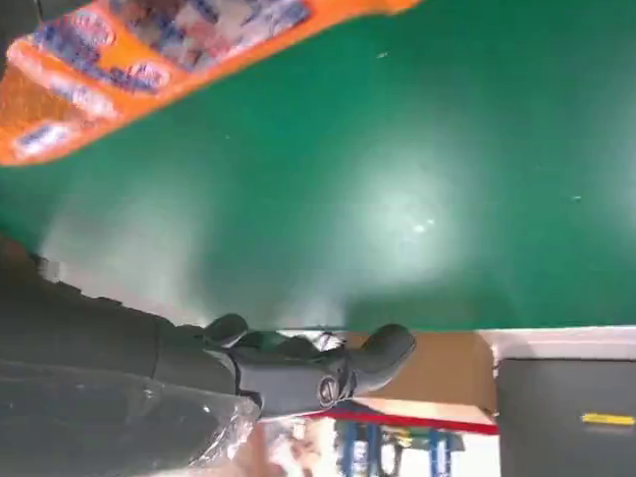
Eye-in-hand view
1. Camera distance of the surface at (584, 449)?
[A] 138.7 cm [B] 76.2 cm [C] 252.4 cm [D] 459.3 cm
B
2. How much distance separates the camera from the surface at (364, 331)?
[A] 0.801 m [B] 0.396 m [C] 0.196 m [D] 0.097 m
A
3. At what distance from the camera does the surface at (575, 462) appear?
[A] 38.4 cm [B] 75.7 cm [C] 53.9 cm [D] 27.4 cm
B
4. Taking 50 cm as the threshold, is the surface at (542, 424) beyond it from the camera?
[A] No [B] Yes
B
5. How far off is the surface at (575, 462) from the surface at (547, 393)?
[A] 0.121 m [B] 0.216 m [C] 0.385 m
A
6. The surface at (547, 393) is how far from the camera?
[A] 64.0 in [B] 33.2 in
B
